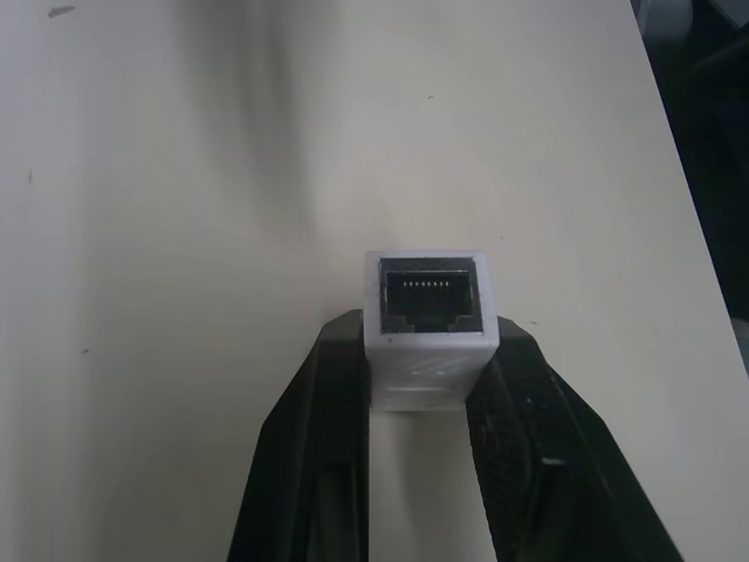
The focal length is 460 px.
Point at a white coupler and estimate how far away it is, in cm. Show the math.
Pixel: (427, 341)
Opposite edges: (364, 330), (497, 330)
Apparent span = 497 − 364 = 133 px
Actual span ≈ 2.1 cm
Depth = focal length × actual span ÷ apparent span = 460 × 2.1 ÷ 133 = 7.3 cm
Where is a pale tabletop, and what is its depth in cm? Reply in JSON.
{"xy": [176, 233], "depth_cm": 10.5}
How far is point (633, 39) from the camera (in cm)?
13.4
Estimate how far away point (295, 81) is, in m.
0.118
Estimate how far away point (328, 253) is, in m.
0.108
